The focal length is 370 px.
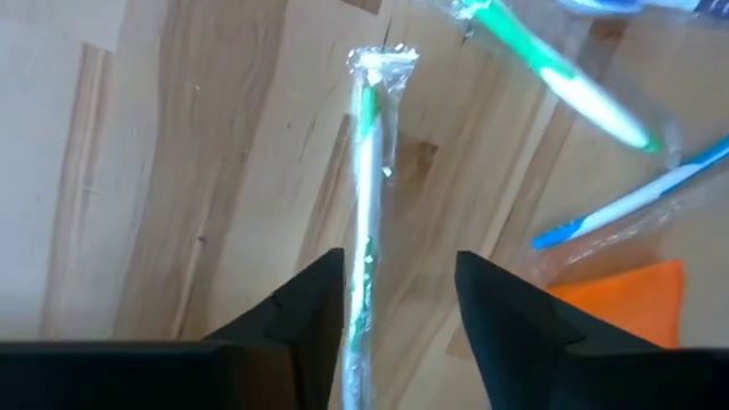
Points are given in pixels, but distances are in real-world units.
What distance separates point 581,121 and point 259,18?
0.140 m

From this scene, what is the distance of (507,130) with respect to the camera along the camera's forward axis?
0.518 ft

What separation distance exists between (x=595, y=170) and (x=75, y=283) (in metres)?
0.230

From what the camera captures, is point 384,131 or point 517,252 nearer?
point 384,131

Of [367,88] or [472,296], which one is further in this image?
[367,88]

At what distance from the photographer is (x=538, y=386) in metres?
0.064

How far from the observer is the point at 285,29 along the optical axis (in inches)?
5.35

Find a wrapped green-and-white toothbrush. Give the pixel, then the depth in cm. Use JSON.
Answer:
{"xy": [367, 205], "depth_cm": 15.4}

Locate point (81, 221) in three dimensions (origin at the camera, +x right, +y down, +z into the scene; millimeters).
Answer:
(-112, 5, 144)

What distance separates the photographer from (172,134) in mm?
140

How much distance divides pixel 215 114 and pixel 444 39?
0.094m

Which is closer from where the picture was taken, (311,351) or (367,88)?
(311,351)

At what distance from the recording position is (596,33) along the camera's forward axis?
0.152 meters

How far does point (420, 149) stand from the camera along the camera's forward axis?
0.507 feet

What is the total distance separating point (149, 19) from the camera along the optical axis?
12.9 centimetres

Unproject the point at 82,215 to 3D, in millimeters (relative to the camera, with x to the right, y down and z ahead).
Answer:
(-111, 3, 143)

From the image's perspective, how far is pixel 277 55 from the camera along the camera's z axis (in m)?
0.138
